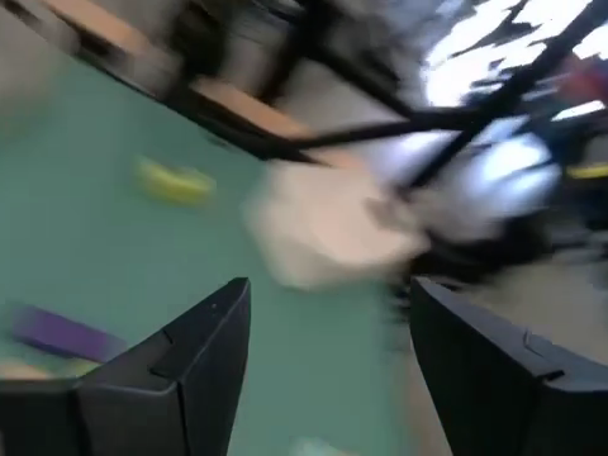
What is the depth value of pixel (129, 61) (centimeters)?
That's 53.6 centimeters.

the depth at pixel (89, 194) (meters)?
0.401 meters, roughly.

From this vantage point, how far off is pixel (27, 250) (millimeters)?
334 millimeters or so.

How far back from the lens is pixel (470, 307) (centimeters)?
The camera is 8.8 centimeters from pixel (470, 307).

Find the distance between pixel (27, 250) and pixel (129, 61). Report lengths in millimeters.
My estimate is 314 millimeters.

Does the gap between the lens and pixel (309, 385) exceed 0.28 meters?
Yes

